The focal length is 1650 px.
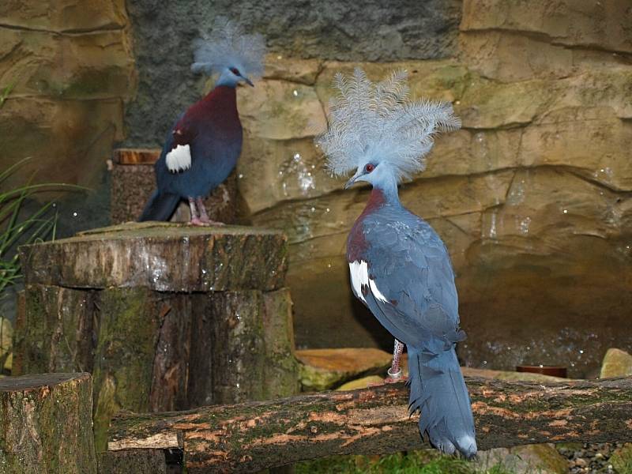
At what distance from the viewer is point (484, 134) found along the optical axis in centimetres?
970

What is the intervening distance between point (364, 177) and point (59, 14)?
13.8 feet

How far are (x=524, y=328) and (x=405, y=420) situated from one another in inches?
195

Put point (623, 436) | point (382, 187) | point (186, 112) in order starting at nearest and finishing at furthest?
point (623, 436), point (382, 187), point (186, 112)

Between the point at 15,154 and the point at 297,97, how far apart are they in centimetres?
172

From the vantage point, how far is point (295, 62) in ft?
32.1

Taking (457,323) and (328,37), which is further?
(328,37)

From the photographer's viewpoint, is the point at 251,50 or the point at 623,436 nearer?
the point at 623,436

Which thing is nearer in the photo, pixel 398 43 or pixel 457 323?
pixel 457 323

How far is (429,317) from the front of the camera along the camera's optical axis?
16.4 ft

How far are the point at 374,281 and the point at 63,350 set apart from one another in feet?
6.88

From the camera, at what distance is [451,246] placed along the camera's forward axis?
9.85m

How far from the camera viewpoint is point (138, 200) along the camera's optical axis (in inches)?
371

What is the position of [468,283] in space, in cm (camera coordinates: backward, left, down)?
(-986, -91, 28)

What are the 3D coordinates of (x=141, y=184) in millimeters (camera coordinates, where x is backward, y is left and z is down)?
(-9437, 1001, -301)

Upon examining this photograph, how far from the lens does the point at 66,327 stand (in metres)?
7.08

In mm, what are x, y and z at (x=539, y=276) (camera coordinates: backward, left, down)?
(-9781, -1328, 232)

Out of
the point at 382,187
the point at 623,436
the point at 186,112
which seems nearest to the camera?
the point at 623,436

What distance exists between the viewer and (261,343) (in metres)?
7.20

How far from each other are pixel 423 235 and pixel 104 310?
1734 mm

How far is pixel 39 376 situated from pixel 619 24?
18.1ft

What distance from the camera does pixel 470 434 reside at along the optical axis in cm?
453

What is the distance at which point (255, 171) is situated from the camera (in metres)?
9.80
